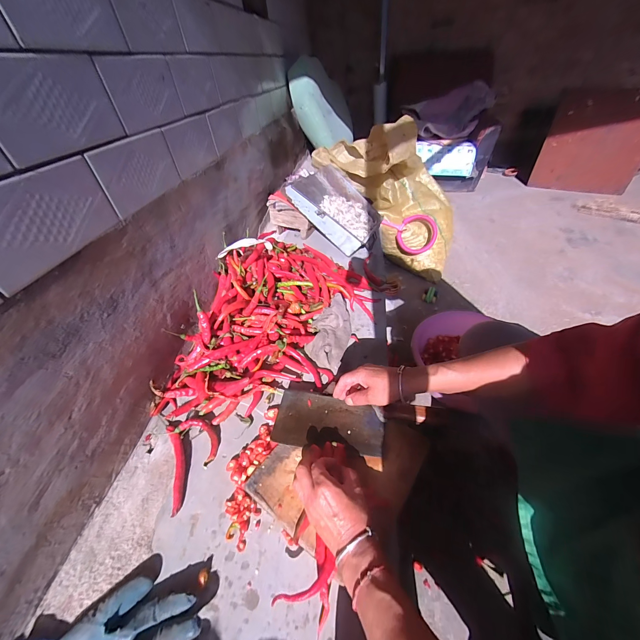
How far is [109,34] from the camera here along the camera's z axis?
18.03 inches

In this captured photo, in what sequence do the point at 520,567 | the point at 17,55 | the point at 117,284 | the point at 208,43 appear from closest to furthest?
the point at 17,55, the point at 117,284, the point at 520,567, the point at 208,43

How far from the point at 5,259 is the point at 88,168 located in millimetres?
184

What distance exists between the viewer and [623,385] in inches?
11.45

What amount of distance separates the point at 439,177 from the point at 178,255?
2.144m

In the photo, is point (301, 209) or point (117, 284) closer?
point (117, 284)

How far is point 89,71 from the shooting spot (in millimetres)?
423

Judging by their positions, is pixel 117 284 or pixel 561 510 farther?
pixel 117 284

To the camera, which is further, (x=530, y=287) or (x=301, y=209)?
(x=530, y=287)

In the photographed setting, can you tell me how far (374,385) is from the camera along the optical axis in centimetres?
44.1

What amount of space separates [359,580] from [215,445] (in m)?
0.311

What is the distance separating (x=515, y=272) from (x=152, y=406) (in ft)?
5.005

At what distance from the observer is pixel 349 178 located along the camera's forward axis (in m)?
1.197

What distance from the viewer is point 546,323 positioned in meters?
1.143

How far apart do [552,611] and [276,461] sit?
376mm

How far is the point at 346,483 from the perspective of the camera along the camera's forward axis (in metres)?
0.387

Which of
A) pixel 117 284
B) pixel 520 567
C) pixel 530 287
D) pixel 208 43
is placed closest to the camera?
pixel 117 284

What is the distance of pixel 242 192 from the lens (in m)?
0.957

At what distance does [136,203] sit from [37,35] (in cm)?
21.4

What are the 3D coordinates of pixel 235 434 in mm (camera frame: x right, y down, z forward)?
(-155, 210, 523)

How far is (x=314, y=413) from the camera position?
51.6 cm

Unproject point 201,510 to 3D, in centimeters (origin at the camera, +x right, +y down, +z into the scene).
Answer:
(-18.2, 29.3, 43.7)

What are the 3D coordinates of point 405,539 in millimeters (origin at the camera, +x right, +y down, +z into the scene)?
(178, 458, 594)
